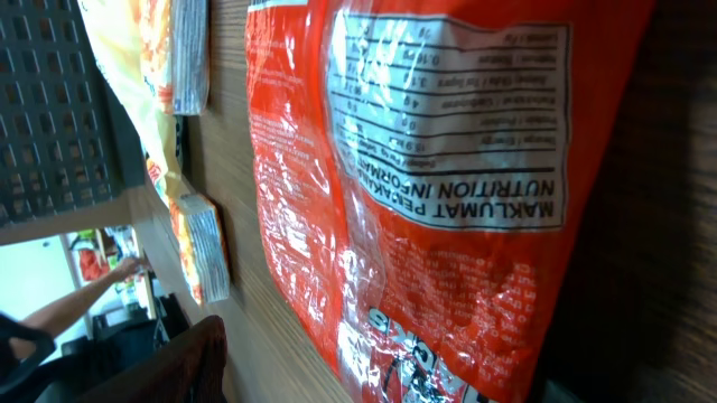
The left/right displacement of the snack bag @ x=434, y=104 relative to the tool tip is 1.2cm right.
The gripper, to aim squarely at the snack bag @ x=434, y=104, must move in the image up.
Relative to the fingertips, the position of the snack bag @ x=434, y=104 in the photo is higher.
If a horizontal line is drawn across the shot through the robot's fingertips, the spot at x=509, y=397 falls below it.
